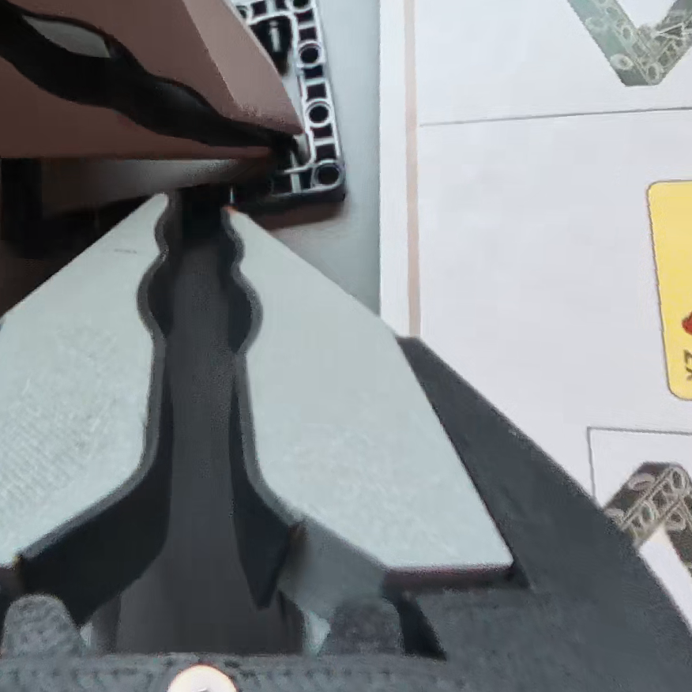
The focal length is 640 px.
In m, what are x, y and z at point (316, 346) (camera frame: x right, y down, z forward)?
(-0.005, 0.000, 0.096)

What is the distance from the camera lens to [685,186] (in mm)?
141

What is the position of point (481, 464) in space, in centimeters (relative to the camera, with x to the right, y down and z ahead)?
(1.5, 1.3, 8.3)

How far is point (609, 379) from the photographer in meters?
0.137

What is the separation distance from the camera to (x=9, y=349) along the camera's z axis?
0.276ft

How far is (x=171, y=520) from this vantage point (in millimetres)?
141

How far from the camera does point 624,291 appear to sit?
0.457 ft

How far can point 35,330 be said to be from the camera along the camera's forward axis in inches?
3.46

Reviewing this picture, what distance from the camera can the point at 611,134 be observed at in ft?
0.472

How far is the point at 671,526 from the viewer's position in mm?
133

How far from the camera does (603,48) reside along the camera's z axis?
0.481 feet
